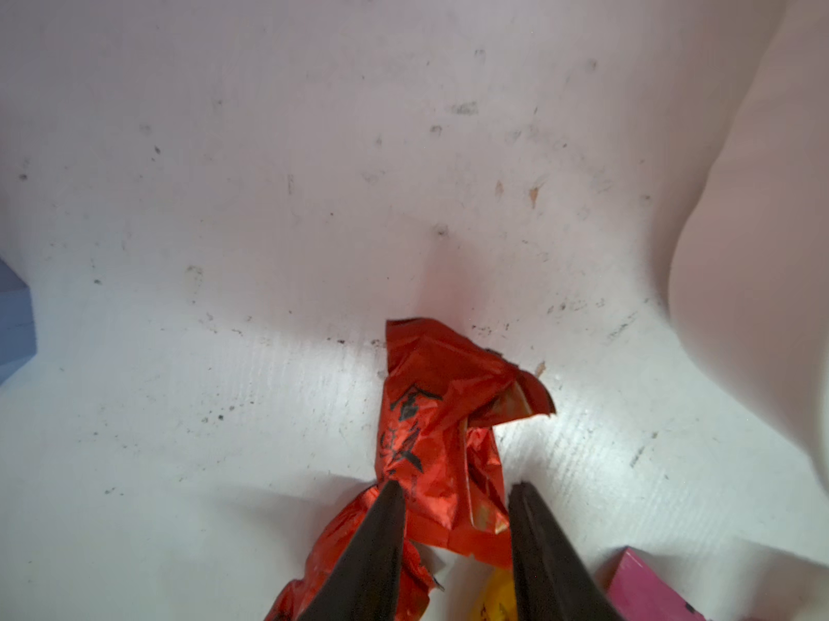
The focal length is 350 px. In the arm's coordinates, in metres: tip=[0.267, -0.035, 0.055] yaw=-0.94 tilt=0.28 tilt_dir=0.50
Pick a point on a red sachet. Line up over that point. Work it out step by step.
Red sachet: at (456, 391)
Going straight down, the gripper lands at: (453, 457)
Gap right in the image ≈ 0.001 m
Gap up in the image ≈ 0.022 m
Image right, in the arm's axes = (cos(yaw), sin(yaw)) = (cos(-0.94), sin(-0.94)) = (0.590, -0.808)
Image up, in the arm's axes = (-sin(yaw), cos(yaw)) = (0.808, 0.590)
Move = gap right * image right + gap up * image up = 0.001 * (0.590, -0.808) + 0.022 * (0.808, 0.590) = (0.018, 0.012) m
New position = tip + move = (0.267, -0.035) + (0.018, 0.012) = (0.285, -0.023) m
Distance to move = sqrt(0.018^2 + 0.012^2) = 0.022 m
Lined up already (within 0.02 m)? 0.022 >= 0.02, so no
